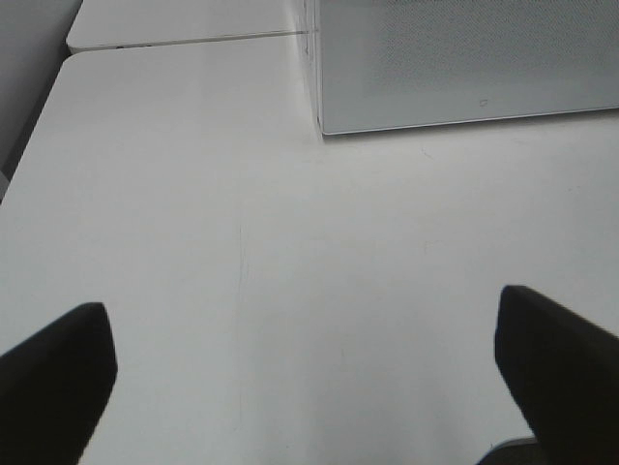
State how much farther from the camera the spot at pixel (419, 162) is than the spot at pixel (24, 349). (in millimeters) Depth difference is 420 millimeters.
